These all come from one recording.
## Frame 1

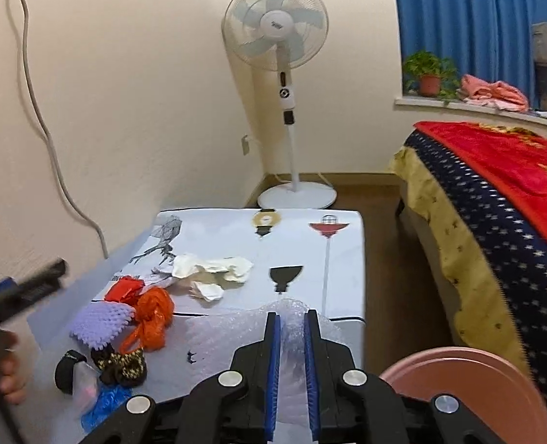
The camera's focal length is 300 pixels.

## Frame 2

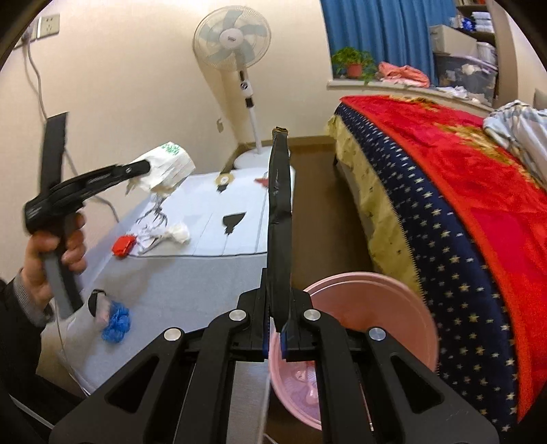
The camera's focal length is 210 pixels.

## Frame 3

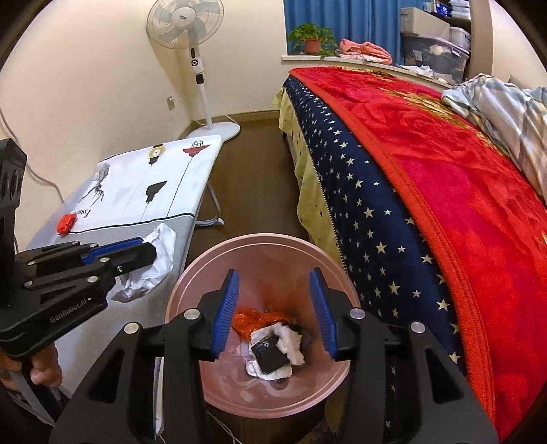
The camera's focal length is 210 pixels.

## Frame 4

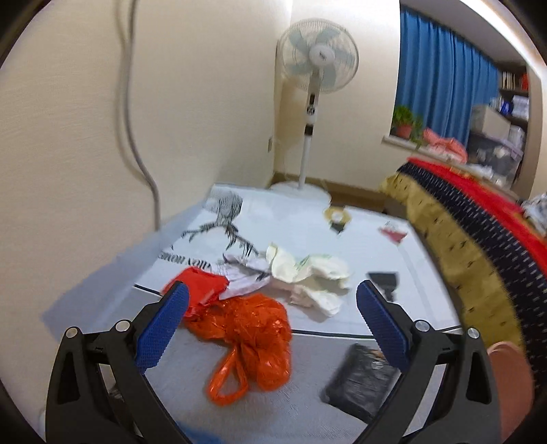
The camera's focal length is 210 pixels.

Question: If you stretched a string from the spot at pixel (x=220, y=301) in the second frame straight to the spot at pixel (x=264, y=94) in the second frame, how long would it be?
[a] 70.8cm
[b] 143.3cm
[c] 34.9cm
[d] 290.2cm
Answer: [b]

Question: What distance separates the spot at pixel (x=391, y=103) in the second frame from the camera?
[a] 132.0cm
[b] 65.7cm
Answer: [b]

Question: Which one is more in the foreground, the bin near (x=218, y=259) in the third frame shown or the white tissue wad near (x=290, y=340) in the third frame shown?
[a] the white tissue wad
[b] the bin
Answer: [b]

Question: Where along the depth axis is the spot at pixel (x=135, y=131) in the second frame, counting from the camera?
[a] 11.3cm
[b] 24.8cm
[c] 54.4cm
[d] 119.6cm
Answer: [c]

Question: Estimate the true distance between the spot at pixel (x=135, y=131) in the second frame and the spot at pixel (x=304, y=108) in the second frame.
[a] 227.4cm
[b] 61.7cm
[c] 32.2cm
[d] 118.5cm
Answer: [d]

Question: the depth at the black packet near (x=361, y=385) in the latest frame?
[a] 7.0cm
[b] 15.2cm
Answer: [b]

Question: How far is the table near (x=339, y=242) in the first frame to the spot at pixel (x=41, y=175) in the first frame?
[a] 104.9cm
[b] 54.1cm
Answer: [b]

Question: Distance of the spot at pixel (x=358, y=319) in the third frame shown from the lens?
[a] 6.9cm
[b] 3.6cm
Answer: [a]

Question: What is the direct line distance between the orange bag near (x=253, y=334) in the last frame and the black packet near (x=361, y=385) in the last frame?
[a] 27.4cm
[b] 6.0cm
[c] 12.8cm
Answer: [c]

